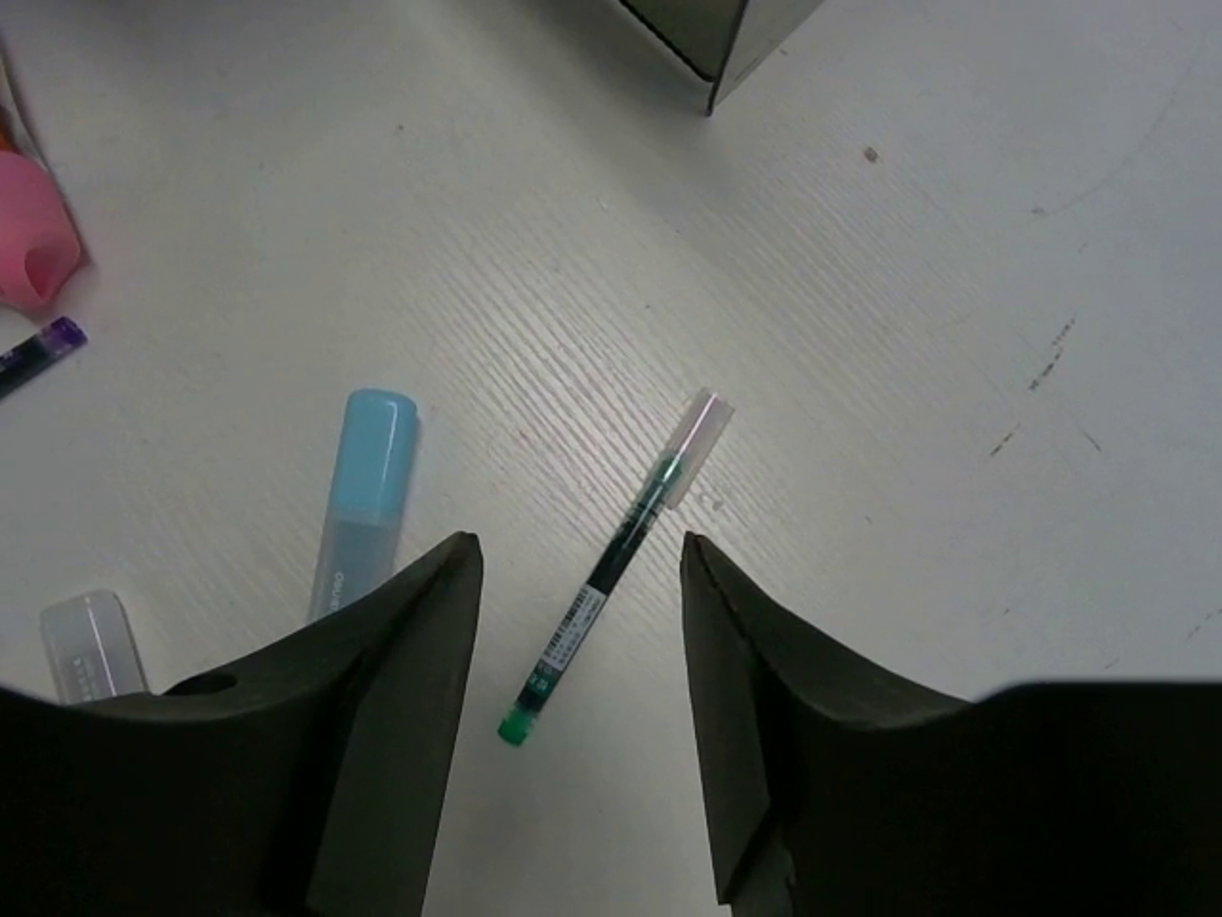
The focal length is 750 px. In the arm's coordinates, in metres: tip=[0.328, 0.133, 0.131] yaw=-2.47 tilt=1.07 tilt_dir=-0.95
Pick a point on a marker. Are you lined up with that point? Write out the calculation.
Marker: at (707, 419)
Going straight down, the gripper lands at: (561, 577)
Error right in the picture ≈ 0.051 m
Error up in the picture ≈ 0.058 m
Picture right, in the arm's axes = (cos(yaw), sin(yaw)) = (cos(-2.47), sin(-2.47)) = (-0.783, -0.622)
Picture up, in the arm's axes = (-sin(yaw), cos(yaw)) = (0.622, -0.783)
Move = error right × picture right + error up × picture up = 0.051 × (-0.783, -0.622) + 0.058 × (0.622, -0.783) = (-0.004, -0.077) m
New position = tip + move = (0.328, 0.133) + (-0.004, -0.077) = (0.324, 0.056) m
Length of the move = √((-0.004)² + (-0.077)²) = 0.077 m
Lined up (within 0.02 m)? 0.077 ≥ 0.02, so no
